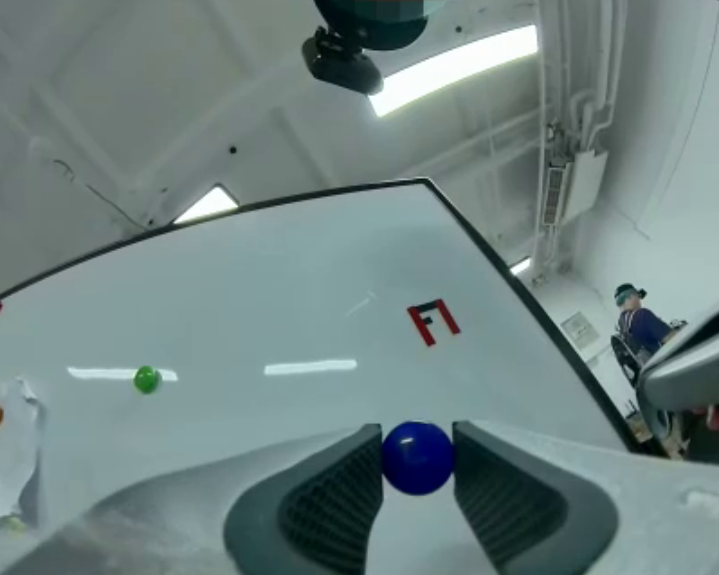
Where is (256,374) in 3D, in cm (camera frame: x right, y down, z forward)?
(-11.1, 9.2, 28.3)

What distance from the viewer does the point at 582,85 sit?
5.638ft

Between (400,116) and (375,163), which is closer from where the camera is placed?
(400,116)

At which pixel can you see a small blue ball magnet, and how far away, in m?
(415, 458), 0.092 m

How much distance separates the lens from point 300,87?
6.291 ft

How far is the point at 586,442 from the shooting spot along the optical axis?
0.199 metres

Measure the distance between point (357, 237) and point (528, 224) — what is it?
408.7cm

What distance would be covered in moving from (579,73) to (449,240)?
302.3 centimetres

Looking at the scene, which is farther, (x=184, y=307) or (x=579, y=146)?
(x=579, y=146)

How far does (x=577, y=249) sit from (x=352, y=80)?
5.216 metres

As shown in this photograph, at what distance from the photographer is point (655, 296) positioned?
239.2 centimetres

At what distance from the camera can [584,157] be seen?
211.1cm

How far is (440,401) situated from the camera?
252 mm

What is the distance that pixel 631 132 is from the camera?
1759 mm

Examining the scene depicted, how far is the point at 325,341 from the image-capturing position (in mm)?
305

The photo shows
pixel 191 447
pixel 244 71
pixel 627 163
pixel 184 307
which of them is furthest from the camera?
pixel 627 163

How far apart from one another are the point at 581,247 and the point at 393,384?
16.780ft

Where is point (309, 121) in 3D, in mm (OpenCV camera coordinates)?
(-471, -1414, 2141)
